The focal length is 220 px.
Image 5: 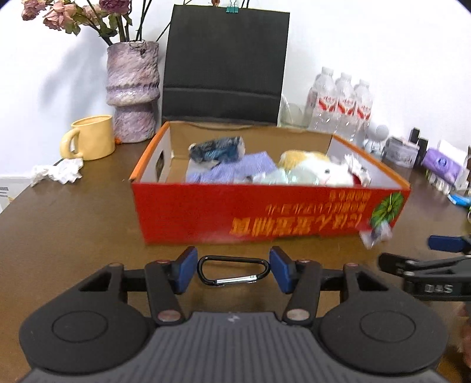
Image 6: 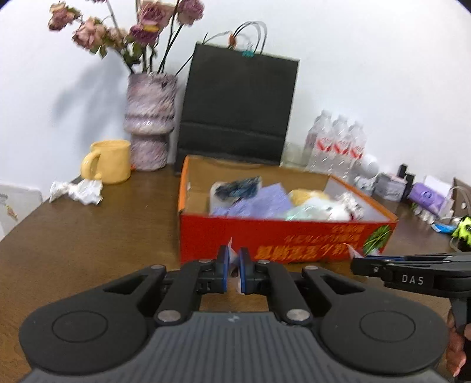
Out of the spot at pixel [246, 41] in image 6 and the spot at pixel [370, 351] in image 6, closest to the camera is the spot at pixel [370, 351] in image 6.
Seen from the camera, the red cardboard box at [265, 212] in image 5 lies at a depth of 0.20 m.
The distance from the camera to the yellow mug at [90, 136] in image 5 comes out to 0.35 m.
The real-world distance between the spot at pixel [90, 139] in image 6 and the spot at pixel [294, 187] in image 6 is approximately 0.61 m.
